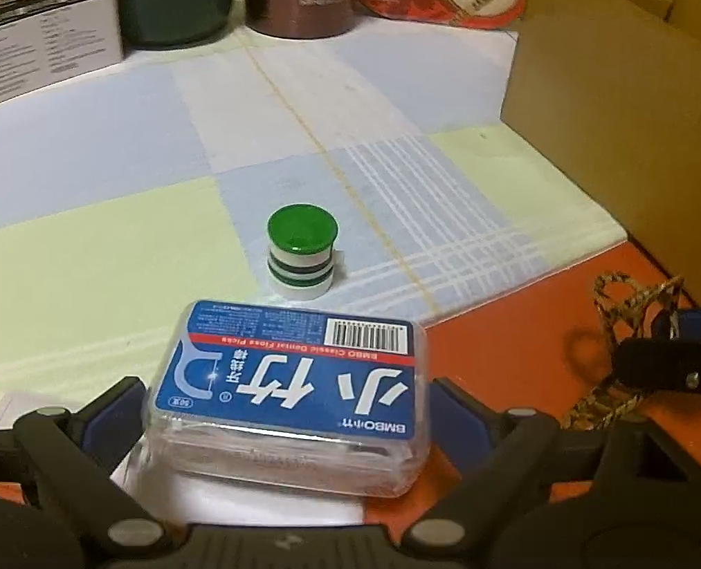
Distance, the surface at (673,54) to the surface at (67,7)?
A) 42 cm B) 91 cm C) 195 cm D) 20 cm
Answer:
A) 42 cm
Camera distance of the surface at (673,54)?
A) 22 cm B) 11 cm
Answer:
A) 22 cm
What's the distance from my viewpoint to the surface at (451,75)?
A) 4 cm B) 41 cm C) 19 cm D) 9 cm
Answer:
B) 41 cm
In this picture, how far from the camera is the surface at (67,7)?
A) 3 cm B) 7 cm C) 32 cm D) 15 cm
Answer:
C) 32 cm
More than 40 cm between the camera and the surface at (464,16)?
A) Yes B) No
Answer:
A) Yes
For the log: distance between the surface at (37,382) and the surface at (464,16)?
A) 95 cm B) 29 cm C) 173 cm D) 52 cm
Answer:
D) 52 cm
Find the depth of the surface at (37,382).
A) 19 cm B) 3 cm C) 5 cm D) 10 cm
Answer:
A) 19 cm
